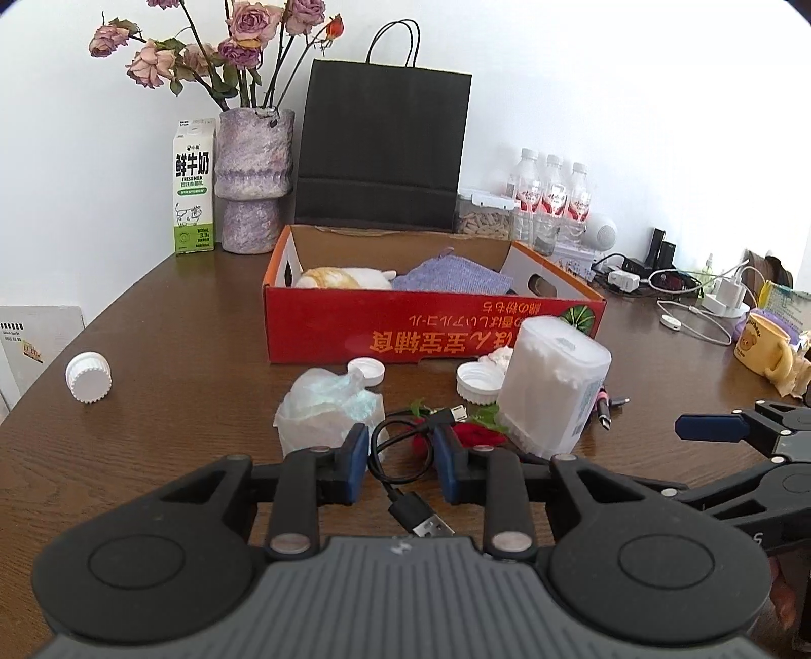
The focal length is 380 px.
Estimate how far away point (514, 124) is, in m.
0.626
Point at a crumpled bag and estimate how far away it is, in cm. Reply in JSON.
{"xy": [325, 411], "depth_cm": 18.6}
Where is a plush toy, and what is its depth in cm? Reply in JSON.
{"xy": [345, 278], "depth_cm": 35.1}
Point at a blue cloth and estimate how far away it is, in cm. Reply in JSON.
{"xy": [451, 277], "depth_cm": 40.6}
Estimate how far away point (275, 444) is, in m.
0.230
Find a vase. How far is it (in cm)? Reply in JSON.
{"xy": [254, 178], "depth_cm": 51.0}
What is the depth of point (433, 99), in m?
0.498
